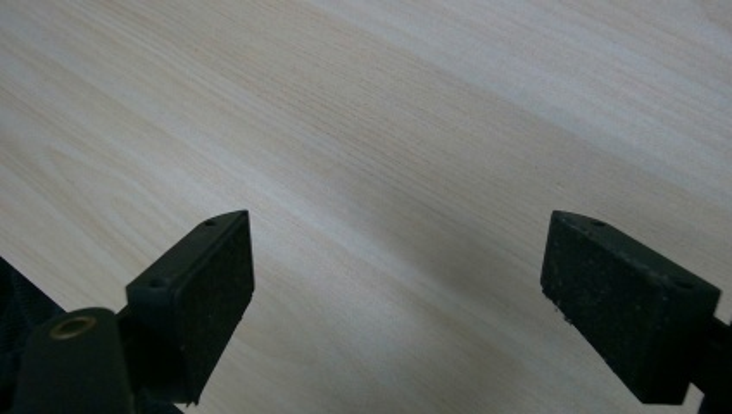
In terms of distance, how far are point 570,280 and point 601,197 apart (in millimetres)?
59

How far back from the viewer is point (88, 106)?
0.189 meters

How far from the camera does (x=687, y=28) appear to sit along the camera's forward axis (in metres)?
0.124

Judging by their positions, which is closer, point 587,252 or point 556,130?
point 587,252

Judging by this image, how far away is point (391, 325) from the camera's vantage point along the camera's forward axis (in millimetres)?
151

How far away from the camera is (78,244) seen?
191mm

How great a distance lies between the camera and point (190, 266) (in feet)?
0.225

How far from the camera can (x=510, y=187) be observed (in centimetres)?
13.9

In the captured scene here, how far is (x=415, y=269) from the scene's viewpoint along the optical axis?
0.486 feet

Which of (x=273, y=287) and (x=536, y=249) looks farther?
(x=273, y=287)

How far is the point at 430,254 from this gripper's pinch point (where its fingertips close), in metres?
0.040

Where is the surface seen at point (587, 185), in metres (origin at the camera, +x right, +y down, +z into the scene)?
(0.079, -0.007, 0.132)

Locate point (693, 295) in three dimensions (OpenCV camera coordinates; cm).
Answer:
(5.5, 1.5, 6.2)

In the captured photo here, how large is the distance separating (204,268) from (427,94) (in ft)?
0.354

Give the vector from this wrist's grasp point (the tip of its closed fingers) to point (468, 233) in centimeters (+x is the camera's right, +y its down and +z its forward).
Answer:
(3.0, 0.4, 3.0)

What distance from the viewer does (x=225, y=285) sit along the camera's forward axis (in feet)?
0.266

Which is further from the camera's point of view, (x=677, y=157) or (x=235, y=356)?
(x=235, y=356)

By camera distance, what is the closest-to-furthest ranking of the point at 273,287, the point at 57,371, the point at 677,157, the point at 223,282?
the point at 57,371
the point at 223,282
the point at 677,157
the point at 273,287

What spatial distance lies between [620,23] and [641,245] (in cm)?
9.4

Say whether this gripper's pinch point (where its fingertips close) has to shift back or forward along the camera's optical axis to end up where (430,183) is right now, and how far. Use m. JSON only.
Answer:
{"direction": "forward", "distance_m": 0.034}

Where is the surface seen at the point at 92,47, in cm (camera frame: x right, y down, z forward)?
(-13.8, -8.0, 18.8)

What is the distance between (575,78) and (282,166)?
0.387 feet

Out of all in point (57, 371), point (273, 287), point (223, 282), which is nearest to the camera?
point (57, 371)

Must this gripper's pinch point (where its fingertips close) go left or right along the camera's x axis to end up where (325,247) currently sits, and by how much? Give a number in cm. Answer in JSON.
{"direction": "left", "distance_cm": 2.6}

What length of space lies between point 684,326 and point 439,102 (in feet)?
0.342

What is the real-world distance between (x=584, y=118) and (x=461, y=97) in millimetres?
43

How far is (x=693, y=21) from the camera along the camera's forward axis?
0.406 ft
